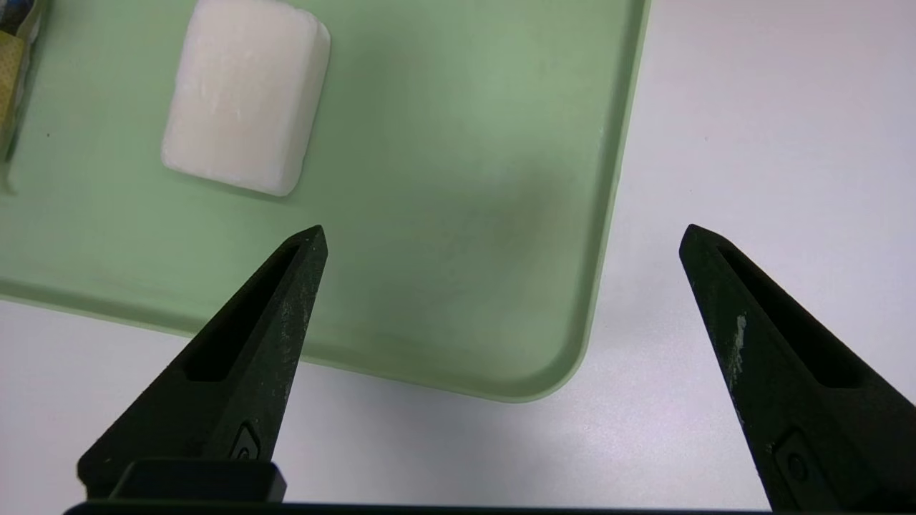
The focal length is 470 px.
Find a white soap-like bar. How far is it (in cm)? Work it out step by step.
Position in the image: (252, 66)
Edges: (177, 74), (315, 107)
Span in the image = √((315 - 177)² + (107 - 74)²) = 142 px
Actual span ≈ 6.2 cm
Distance from the camera = focal length · actual span / span in the image = 470 · 6.2 / 142 = 20.5 cm
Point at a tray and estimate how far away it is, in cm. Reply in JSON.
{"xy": [456, 187], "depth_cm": 22.7}
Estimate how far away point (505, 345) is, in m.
0.226
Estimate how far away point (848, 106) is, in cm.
21.8
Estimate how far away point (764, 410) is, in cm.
8.1
